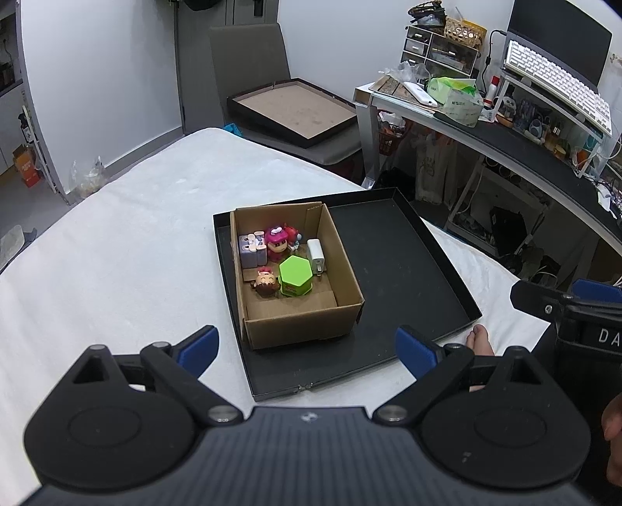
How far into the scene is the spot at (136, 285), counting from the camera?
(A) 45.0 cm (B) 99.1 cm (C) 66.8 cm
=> A
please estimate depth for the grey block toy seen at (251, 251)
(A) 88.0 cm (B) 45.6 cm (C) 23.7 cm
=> B
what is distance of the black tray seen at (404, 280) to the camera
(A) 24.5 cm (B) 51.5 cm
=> B
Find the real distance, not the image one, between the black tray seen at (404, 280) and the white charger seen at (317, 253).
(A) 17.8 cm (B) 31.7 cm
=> A
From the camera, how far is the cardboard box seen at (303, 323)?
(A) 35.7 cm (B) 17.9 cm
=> A
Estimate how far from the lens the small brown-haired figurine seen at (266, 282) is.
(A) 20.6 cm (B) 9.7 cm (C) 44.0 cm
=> C
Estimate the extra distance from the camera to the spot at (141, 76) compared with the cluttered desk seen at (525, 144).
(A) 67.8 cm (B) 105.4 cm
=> A
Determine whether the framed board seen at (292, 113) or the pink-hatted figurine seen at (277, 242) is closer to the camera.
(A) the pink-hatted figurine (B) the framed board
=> A
